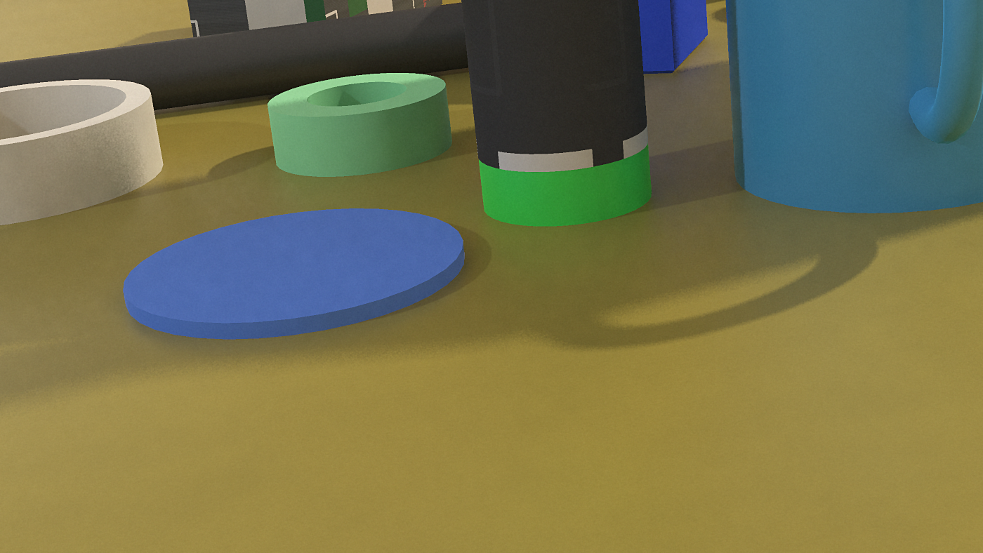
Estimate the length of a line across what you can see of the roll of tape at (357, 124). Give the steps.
Actual size ≈ 5.6 cm
Edges: (272, 136), (449, 113)
Apparent size = √((449 − 272)² + (136 − 113)²) = 178 px
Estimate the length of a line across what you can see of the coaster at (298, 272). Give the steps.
Actual size ≈ 8.4 cm
Edges: (125, 299), (463, 247)
Apparent size = √((463 − 125)² + (299 − 247)²) = 342 px
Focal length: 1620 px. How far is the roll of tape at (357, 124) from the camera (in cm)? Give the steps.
Depth = focal length × actual size ÷ apparent size = 1620 × 5.6 ÷ 178 = 51.0 cm
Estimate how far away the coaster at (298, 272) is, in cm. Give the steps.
Depth = focal length × actual size ÷ apparent size = 1620 × 8.4 ÷ 342 = 39.8 cm
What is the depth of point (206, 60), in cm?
59.6
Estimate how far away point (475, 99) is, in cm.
43.0
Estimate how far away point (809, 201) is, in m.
0.418
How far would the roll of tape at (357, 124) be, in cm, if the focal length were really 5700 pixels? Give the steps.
Depth = focal length × actual size ÷ apparent size = 5700 × 5.6 ÷ 178 = 179.3 cm
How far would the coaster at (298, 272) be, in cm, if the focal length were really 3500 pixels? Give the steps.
Depth = focal length × actual size ÷ apparent size = 3500 × 8.4 ÷ 342 = 86.0 cm
